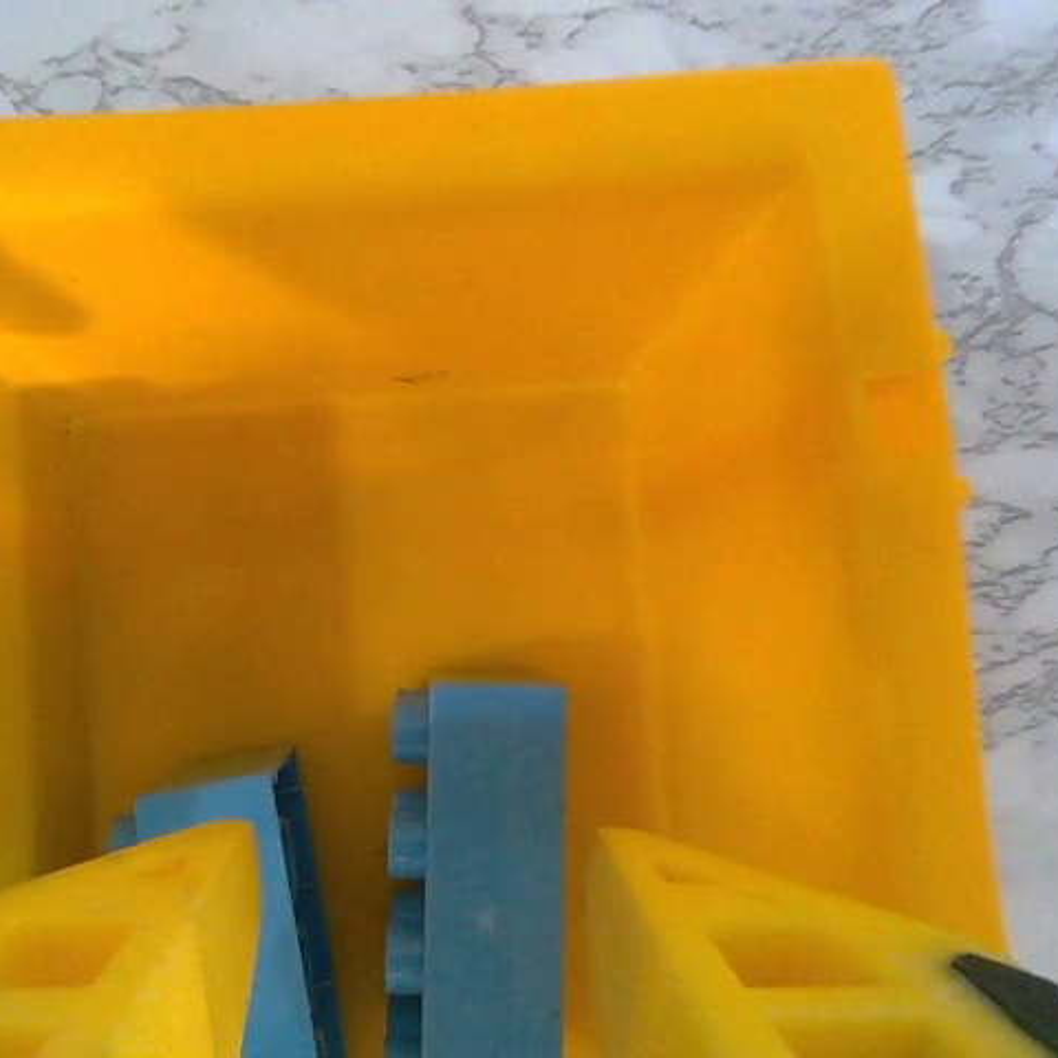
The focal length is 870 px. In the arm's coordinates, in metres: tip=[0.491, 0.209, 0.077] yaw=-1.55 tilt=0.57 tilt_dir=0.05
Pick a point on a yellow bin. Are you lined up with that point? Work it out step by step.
Yellow bin: at (774, 331)
Going straight down, the gripper lands at: (428, 828)
Error right in the picture ≈ 0.037 m
Error up in the picture ≈ 0.057 m
Picture right, in the arm's axes = (cos(yaw), sin(yaw)) = (cos(-1.55), sin(-1.55)) = (0.021, -1.000)
Picture up, in the arm's axes = (-sin(yaw), cos(yaw)) = (1.000, 0.021)
Move = error right × picture right + error up × picture up = 0.037 × (0.021, -1.000) + 0.057 × (1.000, 0.021) = (0.058, -0.036) m
New position = tip + move = (0.491, 0.209) + (0.058, -0.036) = (0.549, 0.173) m
Length of the move = √(0.058² + (-0.036)²) = 0.068 m
Lined up (within 0.02 m)? 0.068 ≥ 0.02, so no
